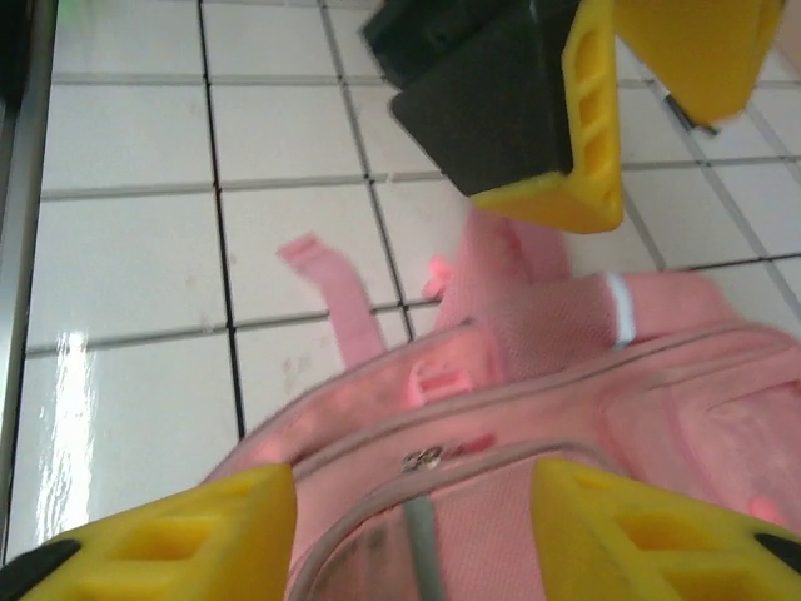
Input: Does the grey strip near (x=418, y=510) lie closer than 2 inches to the tips of the claw?
Output: no
Input: How far should the hand move laterally to line up with the pink strap near (x=359, y=338)? Say it as you would aloud.
Output: left: one inch
Input: fingers to the grey-white reflective strip near (x=627, y=328) how far
Say it as you would aloud.
Output: nine inches
Input: What's the remaining forward stroke to the pink strap near (x=359, y=338)? Say it as you would aloud.
Output: seven inches
